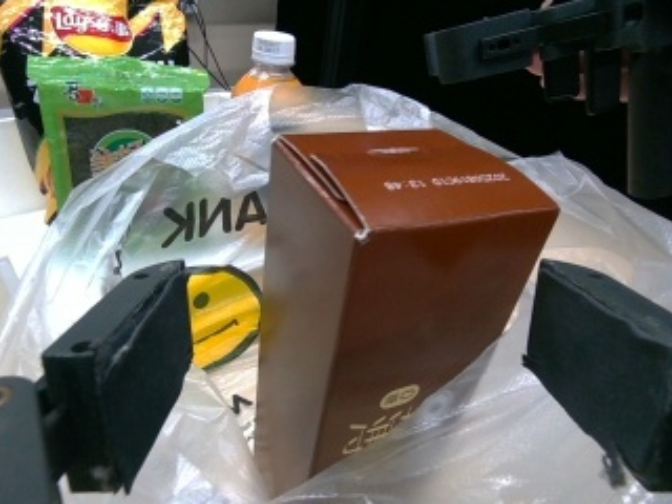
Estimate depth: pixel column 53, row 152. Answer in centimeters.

30.3 cm.

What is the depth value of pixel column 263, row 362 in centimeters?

15.9 cm.

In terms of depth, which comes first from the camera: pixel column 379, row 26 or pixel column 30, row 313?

Pixel column 30, row 313.

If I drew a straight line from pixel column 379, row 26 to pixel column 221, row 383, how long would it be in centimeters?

135.2 cm.

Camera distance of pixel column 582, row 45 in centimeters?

19.6 cm.

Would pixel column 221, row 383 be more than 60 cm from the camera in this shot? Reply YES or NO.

NO.

